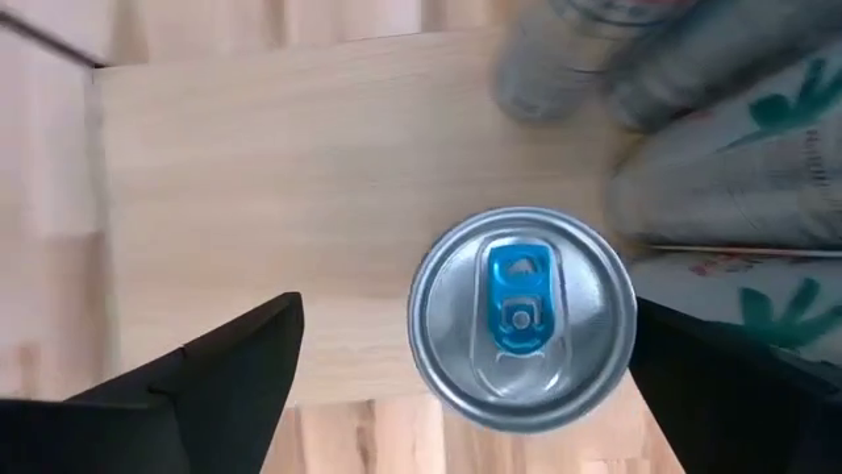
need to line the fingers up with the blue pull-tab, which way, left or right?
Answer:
right
